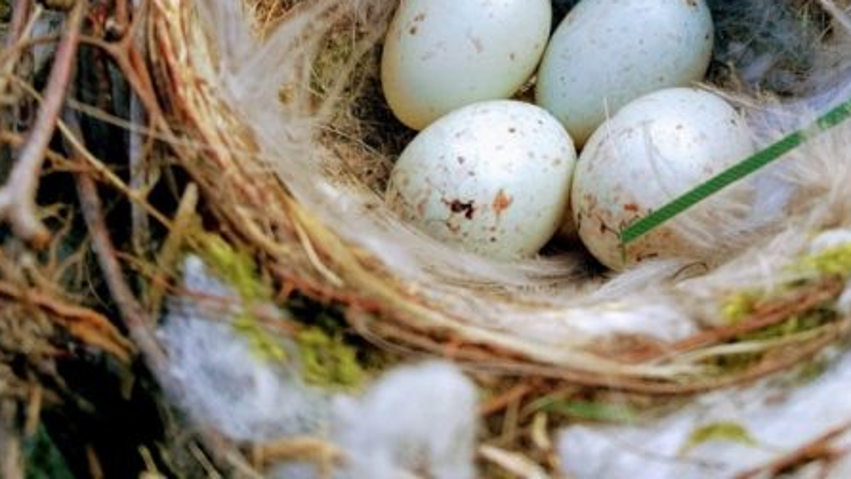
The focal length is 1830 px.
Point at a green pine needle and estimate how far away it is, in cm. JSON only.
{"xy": [796, 138], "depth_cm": 16.2}
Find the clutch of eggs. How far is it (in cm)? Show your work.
Location: (577, 92)
Endpoints: (382, 84), (745, 130)
Span in pixels = sqrt((745 - 382)^2 + (130 - 84)^2) = 366 px
Actual span: about 3.8 cm
Distance = focal length * actual span / span in pixels = 1830 * 3.8 / 366 = 19.0 cm
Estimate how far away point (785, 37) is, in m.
0.202
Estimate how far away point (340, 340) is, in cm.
14.4
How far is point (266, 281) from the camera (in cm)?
14.6
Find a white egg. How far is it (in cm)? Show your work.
Location: (487, 178)
Endpoints: (388, 191), (573, 166)
Span in pixels = sqrt((573 - 388)^2 + (191 - 166)^2) = 187 px
Actual span: about 1.9 cm
Distance = focal length * actual span / span in pixels = 1830 * 1.9 / 187 = 18.6 cm
